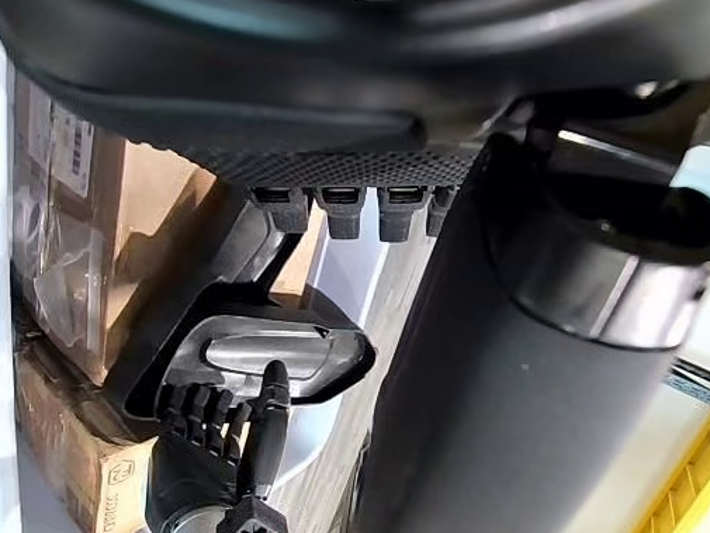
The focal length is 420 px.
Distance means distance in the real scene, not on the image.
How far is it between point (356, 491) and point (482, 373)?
0.055 metres

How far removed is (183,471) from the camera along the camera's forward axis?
35.1 centimetres

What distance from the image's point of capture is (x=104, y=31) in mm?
48

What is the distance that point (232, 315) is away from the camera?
0.420m

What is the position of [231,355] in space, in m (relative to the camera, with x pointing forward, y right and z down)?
(0.435, -0.124, 0.089)

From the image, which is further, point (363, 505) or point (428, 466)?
point (363, 505)

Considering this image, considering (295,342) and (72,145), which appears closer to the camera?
(72,145)

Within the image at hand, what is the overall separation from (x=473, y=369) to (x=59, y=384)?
0.504m

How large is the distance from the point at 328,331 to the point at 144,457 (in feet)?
0.723

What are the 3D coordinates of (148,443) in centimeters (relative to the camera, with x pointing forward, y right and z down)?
(42.7, -20.2, 17.4)

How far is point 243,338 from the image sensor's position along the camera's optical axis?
44.0 cm

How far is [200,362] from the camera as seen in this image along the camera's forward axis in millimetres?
418

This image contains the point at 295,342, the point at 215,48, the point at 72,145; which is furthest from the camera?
the point at 295,342

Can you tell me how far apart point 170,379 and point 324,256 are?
25.5cm

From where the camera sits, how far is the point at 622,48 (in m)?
0.040

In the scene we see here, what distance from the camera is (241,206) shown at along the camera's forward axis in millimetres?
404

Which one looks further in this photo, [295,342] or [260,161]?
[295,342]

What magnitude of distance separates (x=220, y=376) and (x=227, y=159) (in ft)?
1.244

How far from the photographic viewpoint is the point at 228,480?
13.85 inches

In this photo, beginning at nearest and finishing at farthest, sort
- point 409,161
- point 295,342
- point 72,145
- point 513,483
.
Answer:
1. point 513,483
2. point 409,161
3. point 72,145
4. point 295,342

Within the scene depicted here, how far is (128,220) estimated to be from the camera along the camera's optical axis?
1.259ft

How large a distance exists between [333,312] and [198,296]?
206 mm

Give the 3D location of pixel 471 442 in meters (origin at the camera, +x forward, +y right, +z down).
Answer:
(0.068, 0.019, 0.028)
